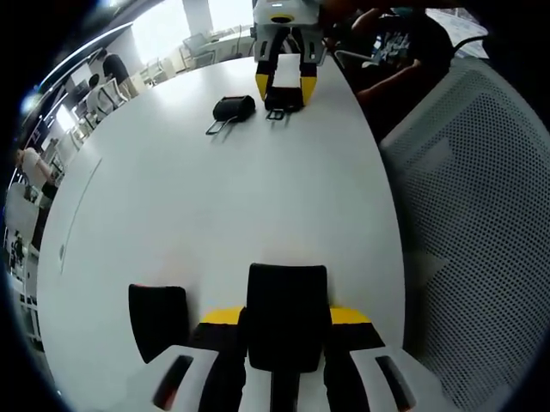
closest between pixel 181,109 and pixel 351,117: Pixel 351,117.
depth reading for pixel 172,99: 29.8 centimetres.
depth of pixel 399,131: 16.7 centimetres.
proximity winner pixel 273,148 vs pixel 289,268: Pixel 289,268.
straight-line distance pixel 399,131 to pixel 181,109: 36.4 centimetres.
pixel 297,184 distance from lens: 17.0 centimetres.
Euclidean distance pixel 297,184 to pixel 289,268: 8.9 centimetres.
